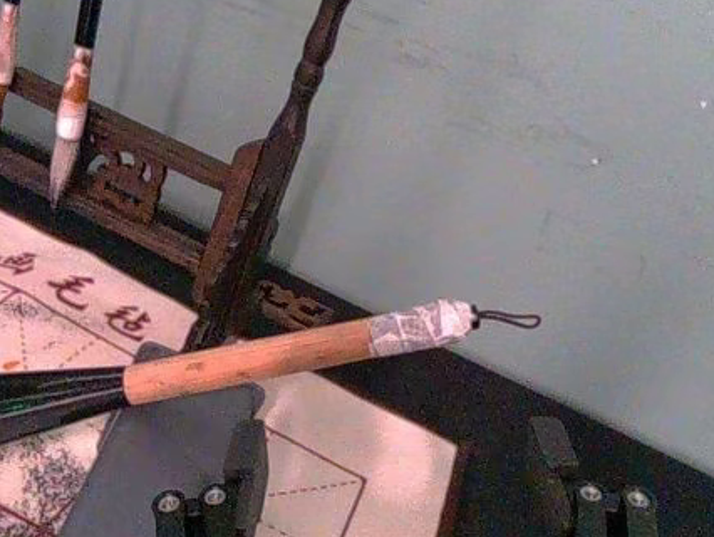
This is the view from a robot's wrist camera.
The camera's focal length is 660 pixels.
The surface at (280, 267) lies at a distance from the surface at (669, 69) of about 28 centimetres.
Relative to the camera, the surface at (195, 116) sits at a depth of 45 centimetres.
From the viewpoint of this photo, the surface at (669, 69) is 35 centimetres away.
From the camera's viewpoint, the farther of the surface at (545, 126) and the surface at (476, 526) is the surface at (545, 126).
